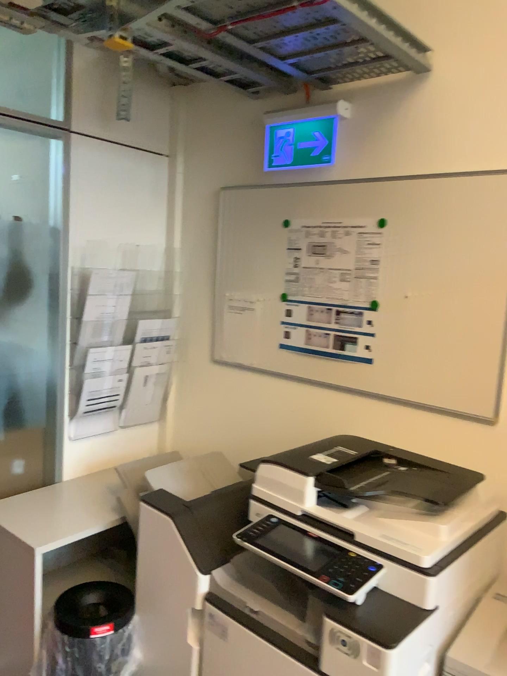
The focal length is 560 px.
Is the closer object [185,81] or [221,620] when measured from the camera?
[221,620]

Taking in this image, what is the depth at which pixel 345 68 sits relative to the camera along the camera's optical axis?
6.02 feet

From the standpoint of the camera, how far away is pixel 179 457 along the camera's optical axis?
2.53 metres

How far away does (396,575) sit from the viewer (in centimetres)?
136

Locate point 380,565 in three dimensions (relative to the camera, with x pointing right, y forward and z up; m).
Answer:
(0.31, 1.38, -0.58)

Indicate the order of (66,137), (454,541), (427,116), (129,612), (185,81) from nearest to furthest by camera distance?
(454,541)
(427,116)
(129,612)
(66,137)
(185,81)

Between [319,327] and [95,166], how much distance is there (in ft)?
3.68

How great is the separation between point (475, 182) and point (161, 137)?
138 cm

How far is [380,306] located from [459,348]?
0.30m

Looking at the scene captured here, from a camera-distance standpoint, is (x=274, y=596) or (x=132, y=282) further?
(x=132, y=282)

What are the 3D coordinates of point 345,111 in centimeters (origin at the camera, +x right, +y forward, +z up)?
(33, 198, 77)

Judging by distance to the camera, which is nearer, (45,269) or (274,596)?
(274,596)

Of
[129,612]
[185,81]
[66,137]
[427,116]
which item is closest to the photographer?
[427,116]

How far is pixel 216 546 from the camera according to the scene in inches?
67.0

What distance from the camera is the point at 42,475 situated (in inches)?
91.4

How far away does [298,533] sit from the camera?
4.94 feet

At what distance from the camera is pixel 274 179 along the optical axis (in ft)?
7.14

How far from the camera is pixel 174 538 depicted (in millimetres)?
1658

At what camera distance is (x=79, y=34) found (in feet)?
5.25

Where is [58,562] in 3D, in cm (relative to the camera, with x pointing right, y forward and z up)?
(-77, 222, -92)

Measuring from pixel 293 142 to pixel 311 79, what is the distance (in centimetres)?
23

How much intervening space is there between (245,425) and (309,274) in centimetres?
70

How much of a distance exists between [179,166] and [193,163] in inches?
3.4
